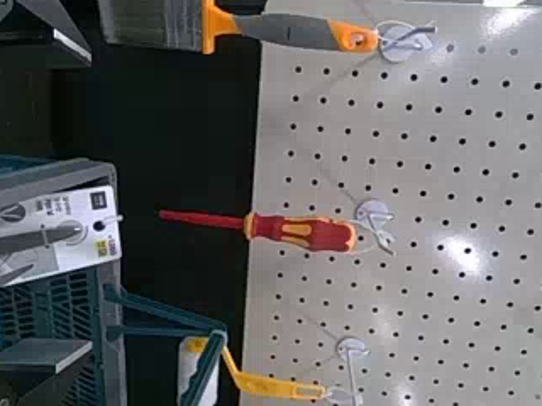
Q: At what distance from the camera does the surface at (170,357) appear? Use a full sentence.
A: The camera is separated from the surface at (170,357) by 20.0 inches.
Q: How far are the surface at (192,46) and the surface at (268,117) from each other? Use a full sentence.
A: The direct distance between the surface at (192,46) and the surface at (268,117) works out to 4.5 inches.
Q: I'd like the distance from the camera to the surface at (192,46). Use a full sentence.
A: Seen from the camera, the surface at (192,46) lies at a depth of 12.2 inches.
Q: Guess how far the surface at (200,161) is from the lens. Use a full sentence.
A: The distance between the lens and the surface at (200,161) is 17.1 inches.
